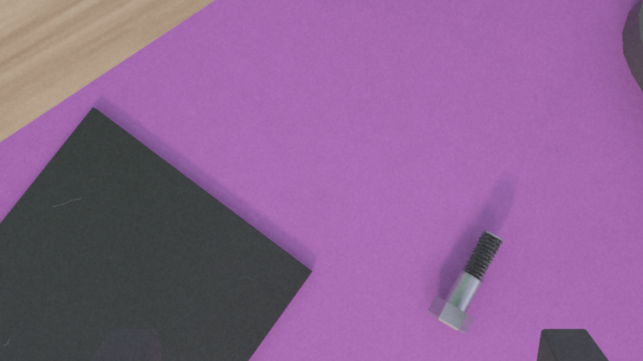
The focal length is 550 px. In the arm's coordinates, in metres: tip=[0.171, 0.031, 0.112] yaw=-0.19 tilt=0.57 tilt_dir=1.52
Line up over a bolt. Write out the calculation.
Bolt: pixel (466, 285)
Spot straight below the gripper: (372, 313)
Gap right in the image ≈ 0.032 m
Gap up in the image ≈ 0.010 m
Image right, in the arm's axes = (cos(yaw), sin(yaw)) = (cos(-0.19), sin(-0.19)) = (0.982, -0.189)
Image up, in the arm's axes = (-sin(yaw), cos(yaw)) = (0.189, 0.982)
Move = gap right · image right + gap up · image up = 0.032 · (0.982, -0.189) + 0.010 · (0.189, 0.982) = (0.033, 0.004) m
Goal = tip + move = (0.171, 0.031) + (0.033, 0.004) = (0.204, 0.035) m
Distance to move = √(0.033² + 0.004²) = 0.033 m
Lined up before moving (within 0.02 m)? 0.033 ≥ 0.02, so no
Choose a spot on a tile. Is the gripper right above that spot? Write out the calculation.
Tile: pixel (133, 259)
Spot straight below the gripper: (372, 313)
Gap right in the image ≈ -0.085 m
Gap up in the image ≈ 0.019 m
Image right, in the arm's axes = (cos(yaw), sin(yaw)) = (cos(-0.19), sin(-0.19)) = (0.982, -0.189)
Image up, in the arm's axes = (-sin(yaw), cos(yaw)) = (0.189, 0.982)
Move = gap right · image right + gap up · image up = -0.085 · (0.982, -0.189) + 0.019 · (0.189, 0.982) = (-0.080, 0.035) m
Goal = tip + move = (0.171, 0.031) + (-0.080, 0.035) = (0.091, 0.066) m
Distance to move = √((-0.080)² + 0.035²) = 0.087 m
Lined up (within 0.02 m)? 0.087 ≥ 0.02, so no
